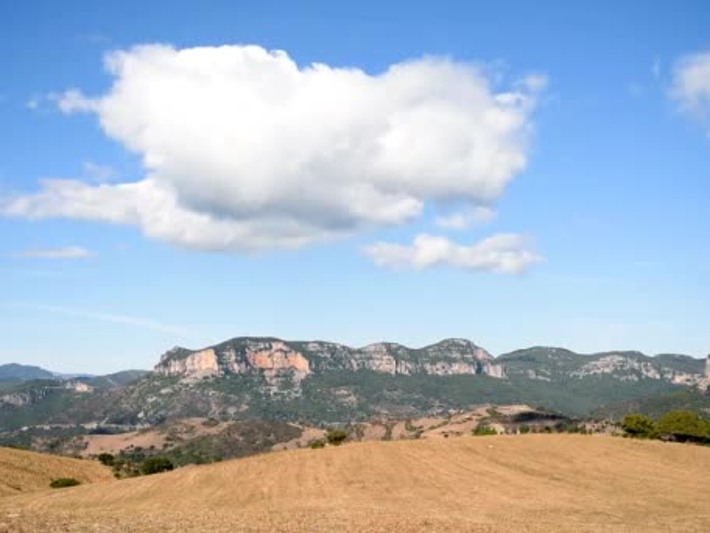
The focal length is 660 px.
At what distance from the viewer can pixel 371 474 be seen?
74566 mm

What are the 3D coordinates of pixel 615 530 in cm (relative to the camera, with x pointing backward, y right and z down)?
(-4064, 1608, 1631)

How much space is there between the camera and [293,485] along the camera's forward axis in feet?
221

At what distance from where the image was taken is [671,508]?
5217 centimetres

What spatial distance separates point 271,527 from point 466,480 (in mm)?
36359

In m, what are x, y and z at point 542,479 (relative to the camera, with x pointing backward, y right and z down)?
(-72.94, 20.78, 23.61)

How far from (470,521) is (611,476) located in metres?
37.7

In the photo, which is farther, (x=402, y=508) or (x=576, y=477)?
(x=576, y=477)

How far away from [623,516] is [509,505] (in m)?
9.21

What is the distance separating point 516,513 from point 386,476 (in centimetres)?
2619

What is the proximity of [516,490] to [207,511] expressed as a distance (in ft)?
103

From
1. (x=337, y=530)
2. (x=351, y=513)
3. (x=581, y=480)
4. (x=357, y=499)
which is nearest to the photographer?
(x=337, y=530)

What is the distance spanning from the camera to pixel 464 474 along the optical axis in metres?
75.0

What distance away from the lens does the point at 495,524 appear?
140ft

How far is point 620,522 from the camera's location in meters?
44.5

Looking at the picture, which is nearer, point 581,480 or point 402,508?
point 402,508

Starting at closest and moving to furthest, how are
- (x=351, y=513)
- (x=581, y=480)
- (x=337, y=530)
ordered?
(x=337, y=530), (x=351, y=513), (x=581, y=480)

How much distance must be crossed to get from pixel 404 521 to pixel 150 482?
45775mm

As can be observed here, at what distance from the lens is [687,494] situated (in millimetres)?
60279

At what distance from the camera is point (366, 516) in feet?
146

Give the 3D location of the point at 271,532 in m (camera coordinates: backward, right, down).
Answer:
(-37.04, -4.71, 15.03)

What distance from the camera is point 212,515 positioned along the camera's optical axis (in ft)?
150

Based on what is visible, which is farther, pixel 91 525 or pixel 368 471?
pixel 368 471
